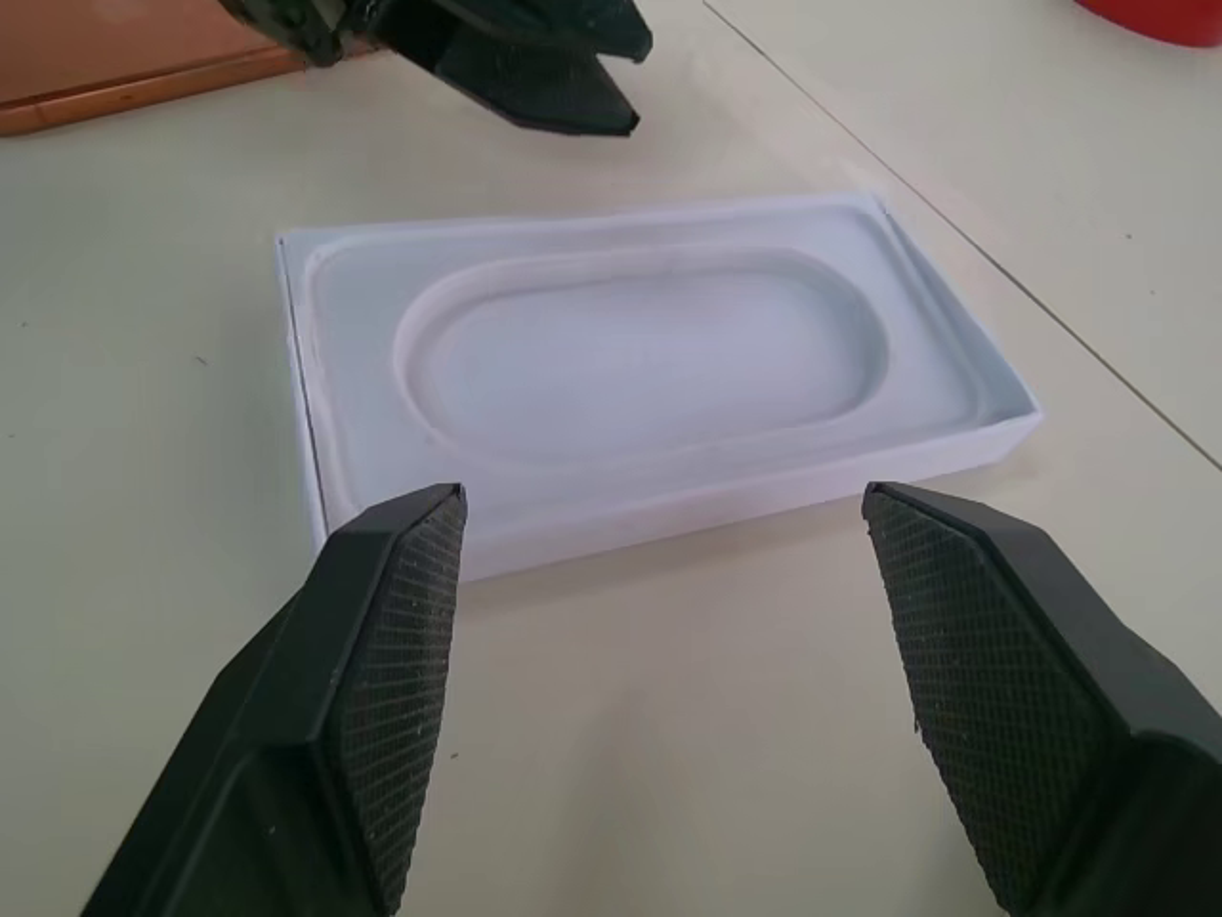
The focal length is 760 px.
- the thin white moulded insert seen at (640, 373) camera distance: 20.2 centimeters.
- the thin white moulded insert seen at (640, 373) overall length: 18.4 centimeters.
